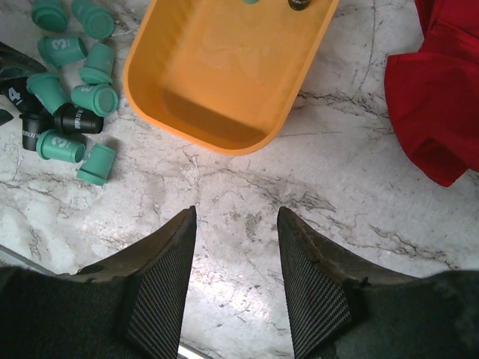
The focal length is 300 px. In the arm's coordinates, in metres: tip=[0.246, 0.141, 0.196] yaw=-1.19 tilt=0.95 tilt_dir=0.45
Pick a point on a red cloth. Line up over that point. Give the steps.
Red cloth: at (431, 84)
Spot straight below the gripper: (252, 208)
Gap right in the image: about 0.182 m
Gap up in the image: about 0.125 m
Image right, in the arm's axes = (cos(yaw), sin(yaw)) = (cos(-1.19), sin(-1.19)) = (0.372, -0.928)
Image up, in the arm's axes = (-sin(yaw), cos(yaw)) = (0.928, 0.372)
Move = gap right * image right + gap up * image up = 0.182 * (0.372, -0.928) + 0.125 * (0.928, 0.372) = (0.184, -0.122) m
Goal = tip + move = (0.246, 0.141) + (0.184, -0.122) = (0.430, 0.019) m
Length of the move = sqrt(0.184^2 + (-0.122)^2) = 0.221 m
Already lined up (within 0.02 m)? 0.221 >= 0.02, so no
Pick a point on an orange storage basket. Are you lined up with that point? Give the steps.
Orange storage basket: at (217, 67)
Spot straight below the gripper: (252, 208)
Gap right in the image: about -0.039 m
Gap up in the image: about 0.161 m
Image right, in the arm's axes = (cos(yaw), sin(yaw)) = (cos(-1.19), sin(-1.19)) = (0.372, -0.928)
Image up, in the arm's axes = (-sin(yaw), cos(yaw)) = (0.928, 0.372)
Move = gap right * image right + gap up * image up = -0.039 * (0.372, -0.928) + 0.161 * (0.928, 0.372) = (0.135, 0.096) m
Goal = tip + move = (0.246, 0.141) + (0.135, 0.096) = (0.381, 0.237) m
Length of the move = sqrt(0.135^2 + 0.096^2) = 0.166 m
Lined up (within 0.02 m)? 0.166 >= 0.02, so no
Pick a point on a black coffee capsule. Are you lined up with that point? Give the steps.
Black coffee capsule: at (72, 119)
Spot straight below the gripper: (252, 208)
Gap right in the image: about -0.198 m
Gap up in the image: about 0.099 m
Image right, in the arm's axes = (cos(yaw), sin(yaw)) = (cos(-1.19), sin(-1.19)) = (0.372, -0.928)
Image up, in the arm's axes = (-sin(yaw), cos(yaw)) = (0.928, 0.372)
Move = gap right * image right + gap up * image up = -0.198 * (0.372, -0.928) + 0.099 * (0.928, 0.372) = (0.018, 0.221) m
Goal = tip + move = (0.246, 0.141) + (0.018, 0.221) = (0.264, 0.362) m
Length of the move = sqrt(0.018^2 + 0.221^2) = 0.222 m
Lined up (within 0.02 m)? 0.222 >= 0.02, so no
